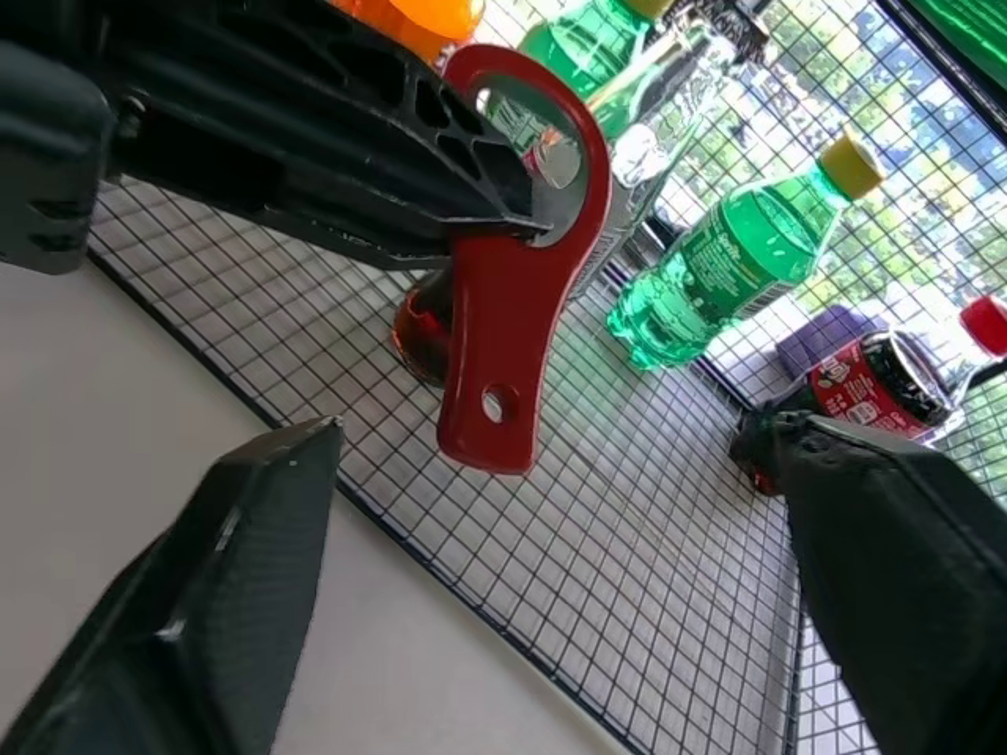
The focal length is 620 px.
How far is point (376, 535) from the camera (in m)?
0.22
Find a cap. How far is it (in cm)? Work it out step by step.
Pixel: (984, 318)
Opposite edges: (983, 298), (983, 346)
Apparent span = 346 − 298 = 48 px
Real span ≈ 2.4 cm
Depth = focal length × real span / apparent span = 620 × 2.4 / 48 = 31.0 cm
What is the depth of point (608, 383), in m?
0.35
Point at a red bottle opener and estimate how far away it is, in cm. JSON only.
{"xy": [512, 283], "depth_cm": 11.8}
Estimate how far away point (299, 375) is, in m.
0.24
